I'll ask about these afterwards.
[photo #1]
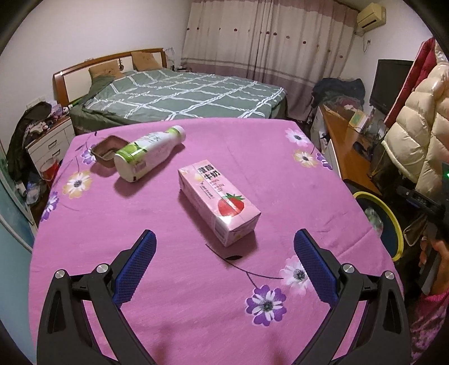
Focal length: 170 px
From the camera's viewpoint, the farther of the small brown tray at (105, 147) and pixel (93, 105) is pixel (93, 105).
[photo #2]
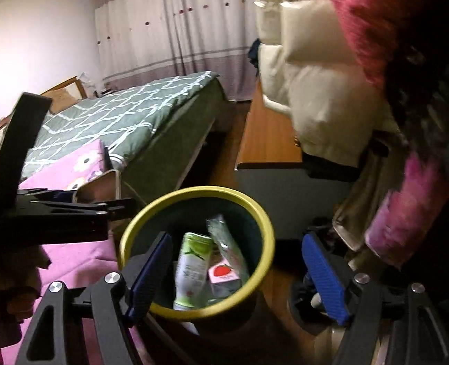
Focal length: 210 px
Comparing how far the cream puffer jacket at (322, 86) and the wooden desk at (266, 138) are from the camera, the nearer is the cream puffer jacket.
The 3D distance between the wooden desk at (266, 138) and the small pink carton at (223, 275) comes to 21 inches.
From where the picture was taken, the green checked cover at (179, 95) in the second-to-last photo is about 48 inches away.
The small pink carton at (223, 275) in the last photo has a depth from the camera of 13 inches.
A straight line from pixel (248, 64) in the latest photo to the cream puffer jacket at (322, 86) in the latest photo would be 105 inches long.
